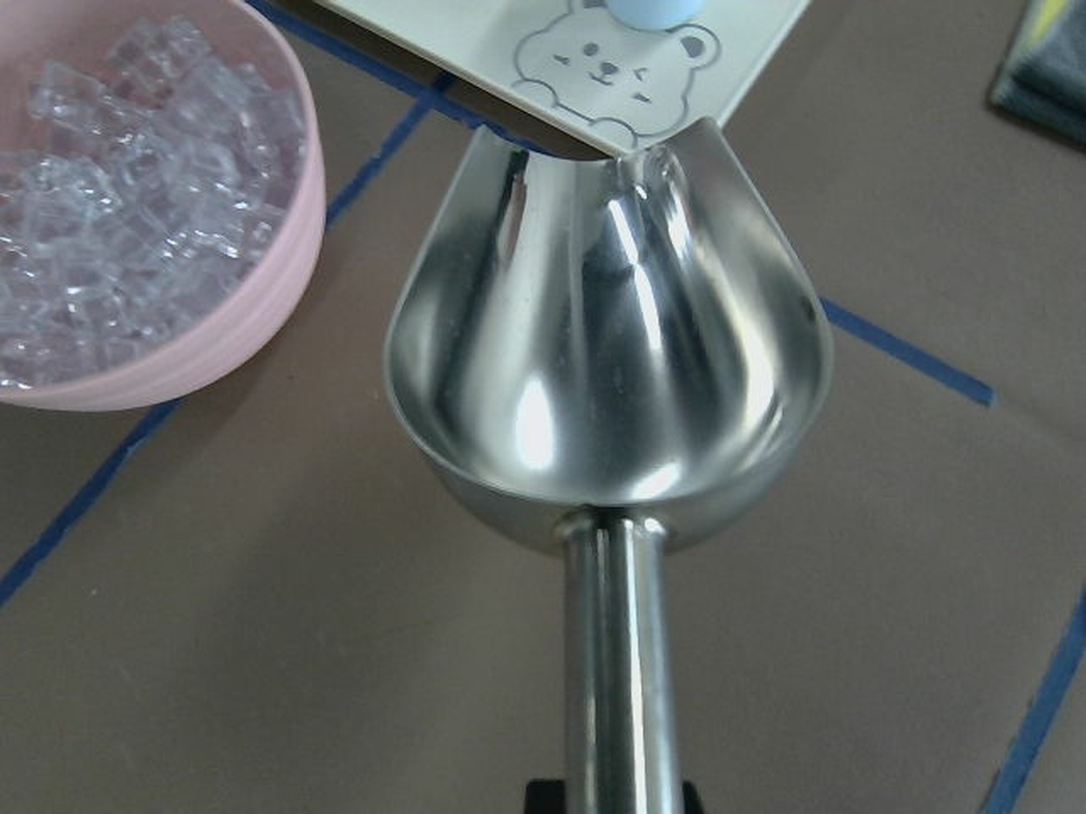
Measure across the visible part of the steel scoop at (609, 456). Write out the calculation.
Real size ≈ 9.9 cm
Opposite edges: (388, 380), (749, 505)
Apparent size = sqrt((749 - 388)^2 + (505 - 380)^2) = 382 px
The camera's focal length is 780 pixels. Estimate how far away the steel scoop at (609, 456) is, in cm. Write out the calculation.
Depth = focal length * real size / apparent size = 780 * 9.9 / 382 = 20.2 cm
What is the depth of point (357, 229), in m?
0.406
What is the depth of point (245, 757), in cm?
32.5
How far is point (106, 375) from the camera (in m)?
0.280
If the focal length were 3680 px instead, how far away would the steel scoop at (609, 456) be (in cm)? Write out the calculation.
Depth = focal length * real size / apparent size = 3680 * 9.9 / 382 = 95.4 cm
